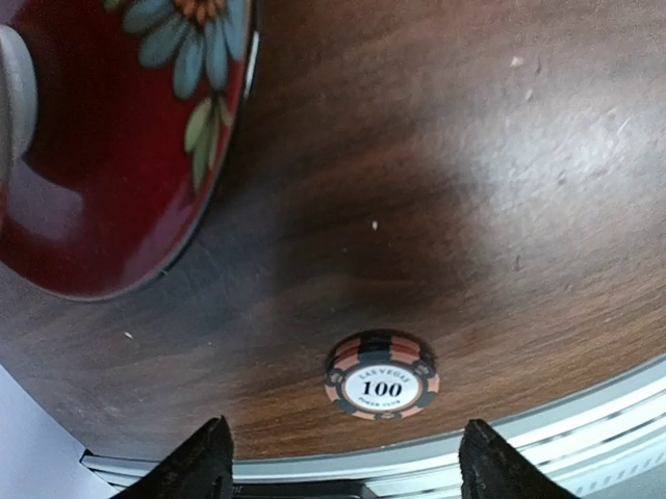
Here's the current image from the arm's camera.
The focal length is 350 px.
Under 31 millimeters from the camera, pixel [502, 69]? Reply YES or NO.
NO.
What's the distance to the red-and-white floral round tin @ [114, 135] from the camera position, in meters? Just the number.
0.077
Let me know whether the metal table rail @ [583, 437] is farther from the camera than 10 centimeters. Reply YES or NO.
YES.
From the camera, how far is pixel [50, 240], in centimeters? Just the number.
9.2
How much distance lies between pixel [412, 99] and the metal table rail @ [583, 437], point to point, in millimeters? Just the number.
183
